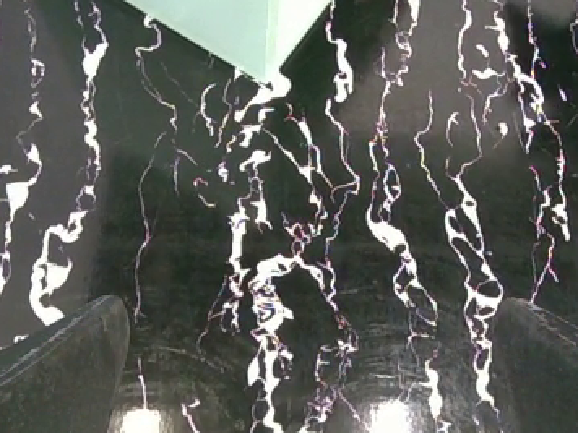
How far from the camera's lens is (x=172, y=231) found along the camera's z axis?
419 mm

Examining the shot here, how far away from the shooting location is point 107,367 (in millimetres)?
136

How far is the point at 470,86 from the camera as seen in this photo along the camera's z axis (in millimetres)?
467

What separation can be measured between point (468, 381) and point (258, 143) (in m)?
0.21

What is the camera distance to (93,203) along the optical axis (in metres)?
0.42

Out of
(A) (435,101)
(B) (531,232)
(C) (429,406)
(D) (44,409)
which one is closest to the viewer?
(D) (44,409)

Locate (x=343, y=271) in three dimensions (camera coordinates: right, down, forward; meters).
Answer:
(0.036, 0.036, 0.416)

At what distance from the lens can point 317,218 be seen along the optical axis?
0.43 metres

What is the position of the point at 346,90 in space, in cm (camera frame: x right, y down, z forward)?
(4.2, -9.2, 46.0)

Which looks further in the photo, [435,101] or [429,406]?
[435,101]

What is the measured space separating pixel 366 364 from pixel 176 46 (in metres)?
0.26

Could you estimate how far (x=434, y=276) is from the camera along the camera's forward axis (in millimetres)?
418

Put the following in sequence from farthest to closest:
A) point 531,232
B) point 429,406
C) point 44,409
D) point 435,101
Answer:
1. point 435,101
2. point 531,232
3. point 429,406
4. point 44,409

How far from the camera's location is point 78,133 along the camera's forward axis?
0.44 m

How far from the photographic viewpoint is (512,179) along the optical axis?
1.459 feet

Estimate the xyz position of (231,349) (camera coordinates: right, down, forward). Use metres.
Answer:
(-0.036, 0.083, 0.396)

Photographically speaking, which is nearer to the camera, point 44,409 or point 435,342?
point 44,409

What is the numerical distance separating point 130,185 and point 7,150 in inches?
3.36

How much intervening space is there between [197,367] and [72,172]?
15.4 centimetres

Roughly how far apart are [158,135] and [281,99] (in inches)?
3.53

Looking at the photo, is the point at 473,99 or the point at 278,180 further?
the point at 473,99

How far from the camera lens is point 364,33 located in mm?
477

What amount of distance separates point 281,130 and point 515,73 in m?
0.18
